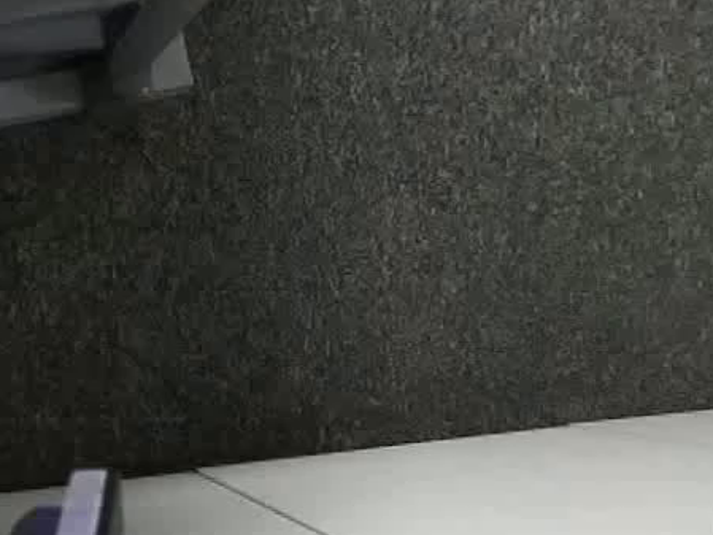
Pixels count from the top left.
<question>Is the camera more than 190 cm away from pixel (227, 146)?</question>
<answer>No</answer>
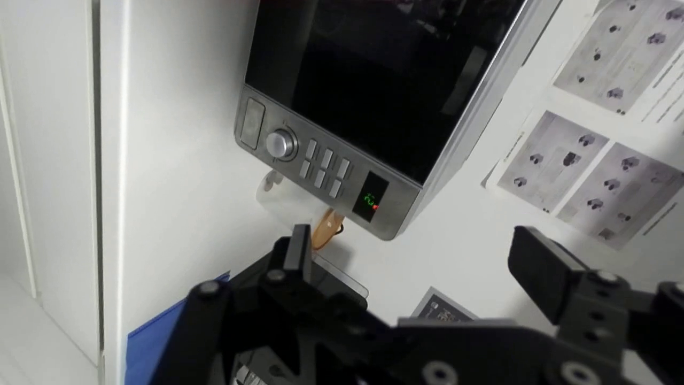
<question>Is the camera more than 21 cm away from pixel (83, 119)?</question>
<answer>Yes</answer>
